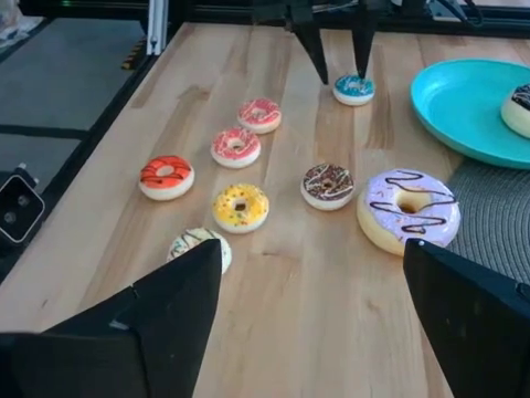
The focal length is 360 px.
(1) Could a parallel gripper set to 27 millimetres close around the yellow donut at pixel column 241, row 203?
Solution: no
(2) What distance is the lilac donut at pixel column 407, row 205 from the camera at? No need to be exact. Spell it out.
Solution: three hundred five millimetres
